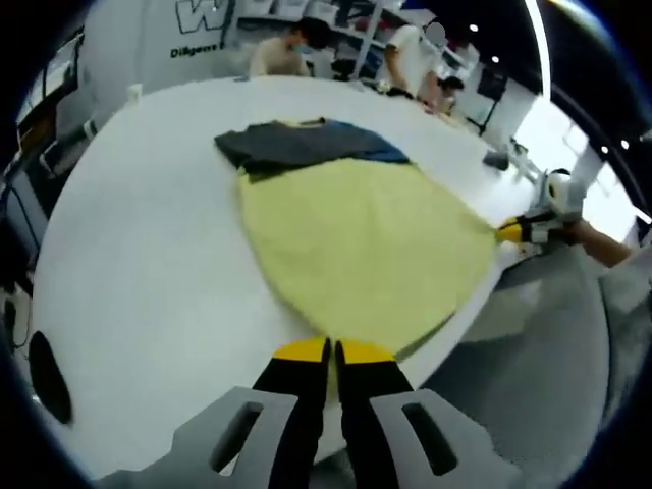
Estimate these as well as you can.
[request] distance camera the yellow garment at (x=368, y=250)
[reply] Roughly 23.4 cm.
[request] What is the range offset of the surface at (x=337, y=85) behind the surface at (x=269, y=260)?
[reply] Roughly 69.6 cm.
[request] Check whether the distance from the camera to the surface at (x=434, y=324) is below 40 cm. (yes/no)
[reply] Yes.
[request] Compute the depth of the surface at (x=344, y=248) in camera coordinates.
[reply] Roughly 22.6 cm.
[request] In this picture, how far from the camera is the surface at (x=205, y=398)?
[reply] Roughly 11.0 cm.
